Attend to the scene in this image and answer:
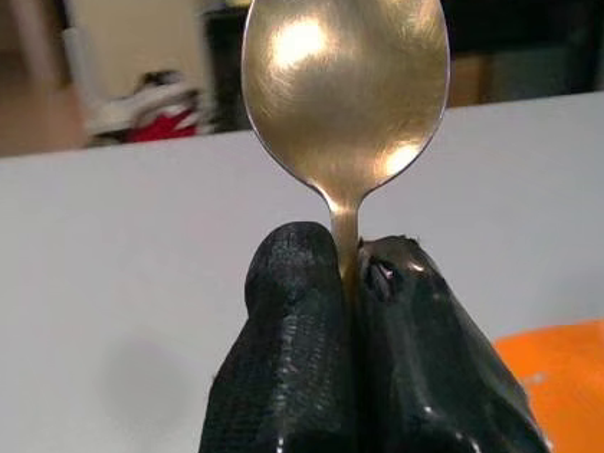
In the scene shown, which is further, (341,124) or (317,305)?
(341,124)

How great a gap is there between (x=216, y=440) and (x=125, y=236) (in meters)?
0.39

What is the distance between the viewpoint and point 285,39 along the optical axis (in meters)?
0.12

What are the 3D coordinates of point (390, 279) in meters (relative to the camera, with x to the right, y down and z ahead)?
(0.012, 0.007, 0.080)

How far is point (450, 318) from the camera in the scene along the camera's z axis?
0.07 metres

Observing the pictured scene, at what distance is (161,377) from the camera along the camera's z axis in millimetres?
306

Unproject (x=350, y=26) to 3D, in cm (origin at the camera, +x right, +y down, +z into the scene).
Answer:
(1.0, -4.0, 11.5)

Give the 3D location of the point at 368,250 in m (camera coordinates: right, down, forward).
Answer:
(0.010, 0.004, 0.092)

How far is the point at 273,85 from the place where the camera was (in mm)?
116

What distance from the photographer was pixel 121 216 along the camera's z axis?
0.46 metres

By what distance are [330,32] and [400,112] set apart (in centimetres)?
2.1

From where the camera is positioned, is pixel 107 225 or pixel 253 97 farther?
pixel 107 225

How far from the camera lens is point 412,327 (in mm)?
70

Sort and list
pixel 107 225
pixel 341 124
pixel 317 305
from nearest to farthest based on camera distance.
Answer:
pixel 317 305 < pixel 341 124 < pixel 107 225

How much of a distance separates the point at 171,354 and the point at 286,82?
0.781 feet

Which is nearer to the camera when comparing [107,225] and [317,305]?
[317,305]

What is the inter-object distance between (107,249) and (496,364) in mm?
389

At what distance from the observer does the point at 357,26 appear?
11.5 centimetres

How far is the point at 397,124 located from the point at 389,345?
5.6cm

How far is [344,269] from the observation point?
106 millimetres

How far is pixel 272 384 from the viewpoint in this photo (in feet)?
0.21

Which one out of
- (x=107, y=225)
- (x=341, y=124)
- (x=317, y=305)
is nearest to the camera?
(x=317, y=305)
